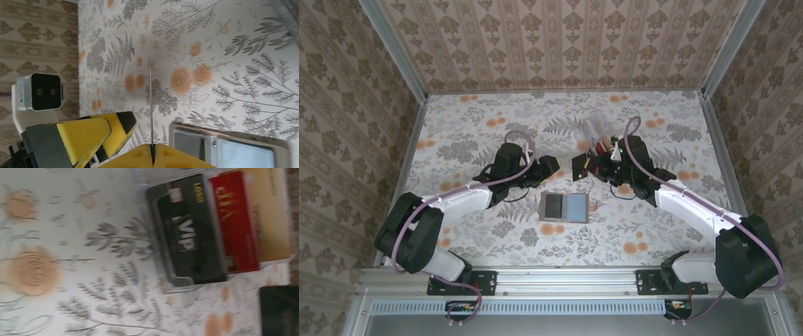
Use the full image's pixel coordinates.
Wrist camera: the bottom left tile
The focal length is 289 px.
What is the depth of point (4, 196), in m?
0.16
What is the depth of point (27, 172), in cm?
16.7
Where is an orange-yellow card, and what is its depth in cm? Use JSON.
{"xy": [270, 209], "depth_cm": 25.9}
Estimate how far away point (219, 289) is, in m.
0.36
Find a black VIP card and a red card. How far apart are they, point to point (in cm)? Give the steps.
Black VIP card: pixel (189, 231), depth ≈ 24.5 cm
Red card: pixel (237, 220), depth ≈ 25.0 cm
Difference in the image plane ≈ 4.3 cm
Depth difference = 25.0 − 24.5 = 0.5 cm
Straight-line distance = √(difference in the image plane² + depth difference²) = √(4.3² + 0.5²) = 4.3 cm
